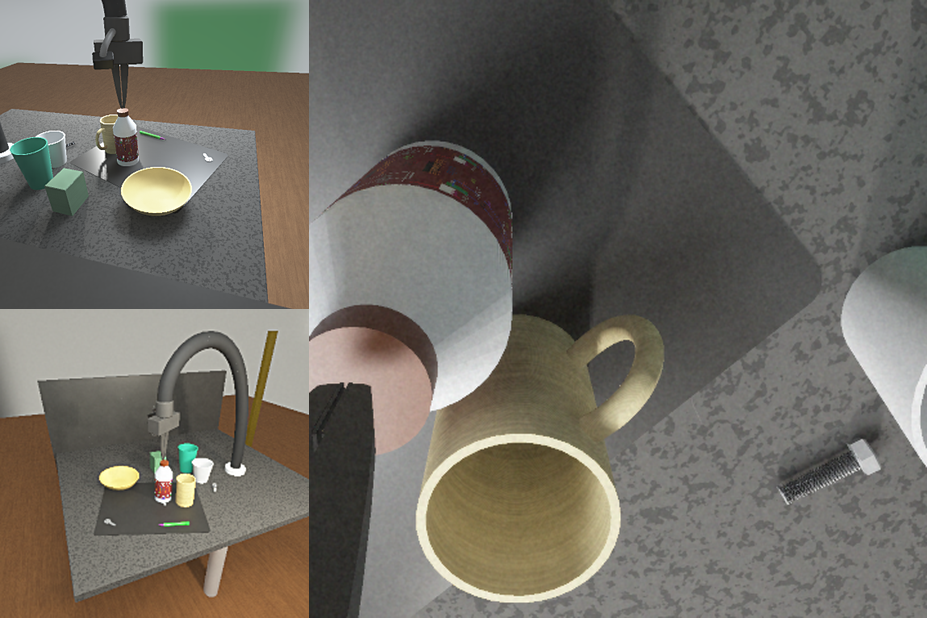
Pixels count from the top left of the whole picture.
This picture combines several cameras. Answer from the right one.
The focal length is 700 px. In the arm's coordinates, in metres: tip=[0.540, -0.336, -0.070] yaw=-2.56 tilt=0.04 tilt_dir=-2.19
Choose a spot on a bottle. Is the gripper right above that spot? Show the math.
Bottle: pixel (402, 288)
Going straight down, the gripper lands at: (354, 375)
Offset right in the picture ≈ 0.007 m
Offset up in the picture ≈ 0.011 m
Picture right, in the arm's axes = (cos(yaw), sin(yaw)) = (cos(-2.56), sin(-2.56)) = (-0.836, -0.549)
Picture up, in the arm's axes = (-sin(yaw), cos(yaw)) = (0.549, -0.836)
Move = offset right × picture right + offset up × picture up = 0.007 × (-0.836, -0.549) + 0.011 × (0.549, -0.836) = (0.000, -0.013) m
New position = tip + move = (0.540, -0.336) + (0.000, -0.013) = (0.540, -0.349) m
Length of the move = √(0.000² + (-0.013)²) = 0.013 m
Lined up (within 0.02 m)? 0.013 < 0.02, so yes
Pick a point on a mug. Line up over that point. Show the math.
Mug: pixel (532, 490)
Going straight down, the gripper lands at: (354, 375)
Offset right in the picture ≈ 0.041 m
Offset up in the picture ≈ -0.108 m
Picture right, in the arm's axes = (cos(yaw), sin(yaw)) = (cos(-2.56), sin(-2.56)) = (-0.836, -0.549)
Picture up, in the arm's axes = (-sin(yaw), cos(yaw)) = (0.549, -0.836)
Move = offset right × picture right + offset up × picture up = 0.041 × (-0.836, -0.549) + (-0.108) × (0.549, -0.836) = (-0.094, 0.068) m
New position = tip + move = (0.540, -0.336) + (-0.094, 0.068) = (0.446, -0.268) m
Length of the move = √((-0.094)² + 0.068²) = 0.116 m
Lined up to begin with (within 0.02 m)? 0.116 ≥ 0.02, so no
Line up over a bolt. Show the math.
Bolt: pixel (833, 470)
Going straight down, the gripper lands at: (354, 375)
Offset right in the picture ≈ 0.185 m
Offset up in the picture ≈ -0.123 m
Picture right, in the arm's axes = (cos(yaw), sin(yaw)) = (cos(-2.56), sin(-2.56)) = (-0.836, -0.549)
Picture up, in the arm's axes = (-sin(yaw), cos(yaw)) = (0.549, -0.836)
Move = offset right × picture right + offset up × picture up = 0.185 × (-0.836, -0.549) + (-0.123) × (0.549, -0.836) = (-0.222, 0.001) m
New position = tip + move = (0.540, -0.336) + (-0.222, 0.001) = (0.318, -0.335) m
Length of the move = √((-0.222)² + 0.001²) = 0.222 m
Lined up to begin with (within 0.02 m)? 0.222 ≥ 0.02, so no
